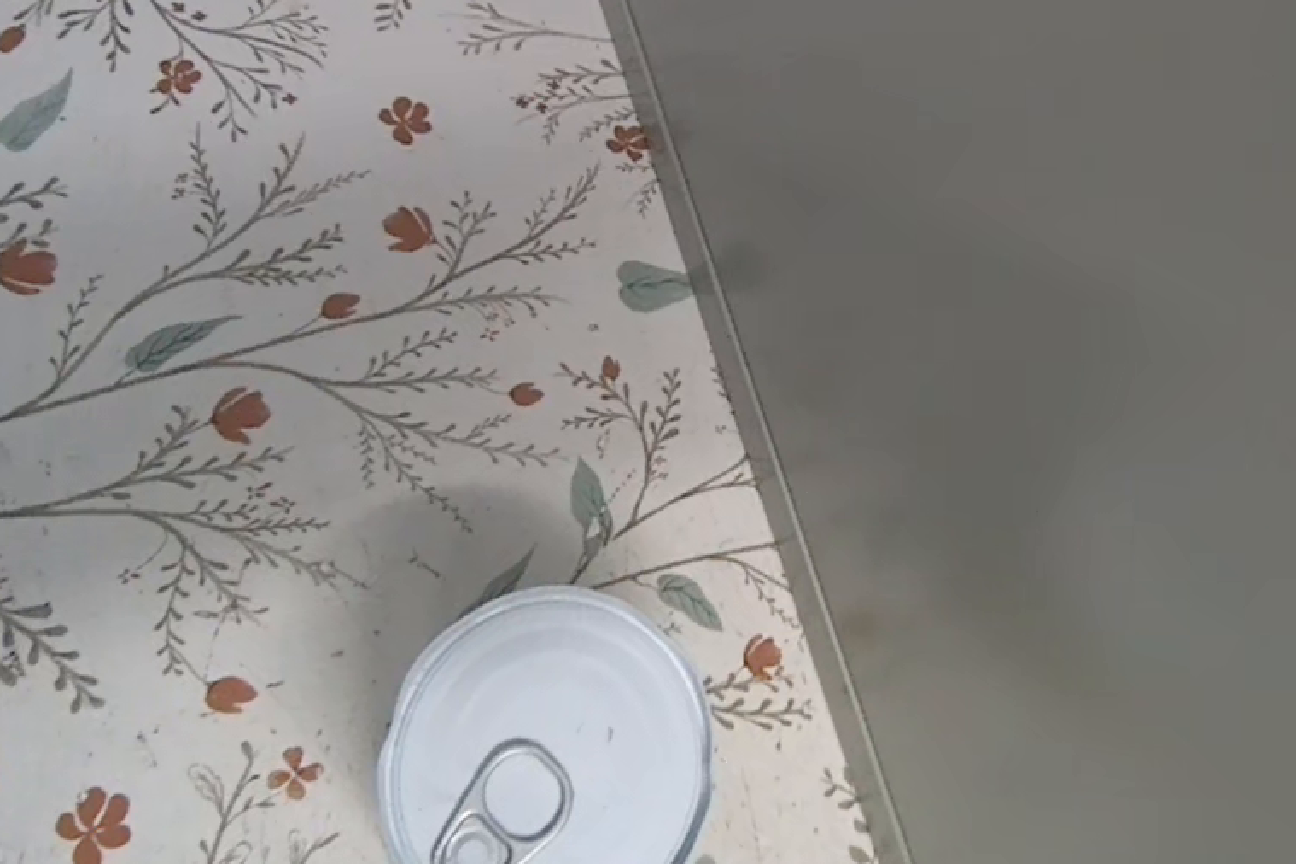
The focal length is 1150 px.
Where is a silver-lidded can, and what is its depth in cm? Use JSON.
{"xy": [552, 743], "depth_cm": 26.3}
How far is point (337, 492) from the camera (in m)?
0.33
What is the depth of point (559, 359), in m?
0.37
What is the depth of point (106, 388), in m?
0.33
